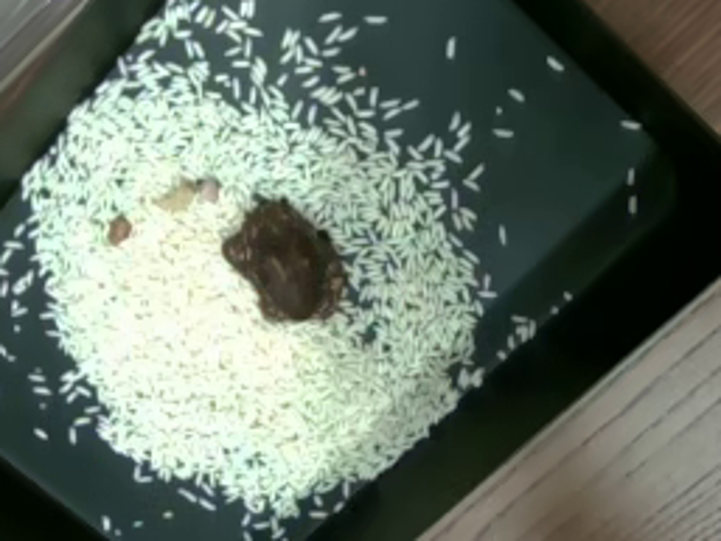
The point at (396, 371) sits 32.7cm from the camera.
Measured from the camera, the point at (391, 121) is 30.0cm away.
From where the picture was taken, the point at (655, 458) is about 33.7cm away.
